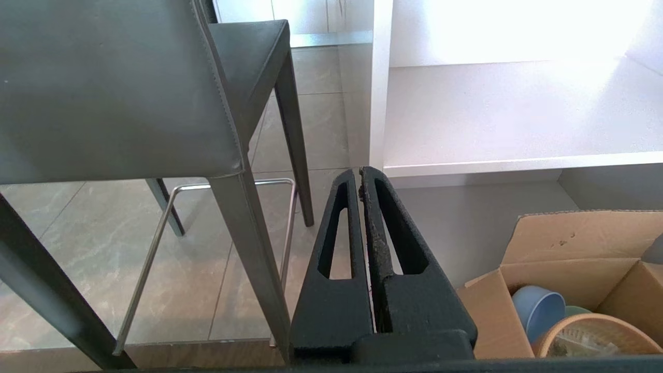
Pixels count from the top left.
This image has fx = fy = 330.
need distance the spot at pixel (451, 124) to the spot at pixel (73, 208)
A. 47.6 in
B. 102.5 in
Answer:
A.
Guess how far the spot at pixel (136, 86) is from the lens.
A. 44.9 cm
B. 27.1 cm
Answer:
B.
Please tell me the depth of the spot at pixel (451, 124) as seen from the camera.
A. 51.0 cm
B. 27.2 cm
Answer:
A.
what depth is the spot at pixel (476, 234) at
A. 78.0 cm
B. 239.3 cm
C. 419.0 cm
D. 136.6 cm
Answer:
A.
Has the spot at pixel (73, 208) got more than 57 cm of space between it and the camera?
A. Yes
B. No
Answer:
A.
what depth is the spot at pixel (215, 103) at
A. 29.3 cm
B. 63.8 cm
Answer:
A.
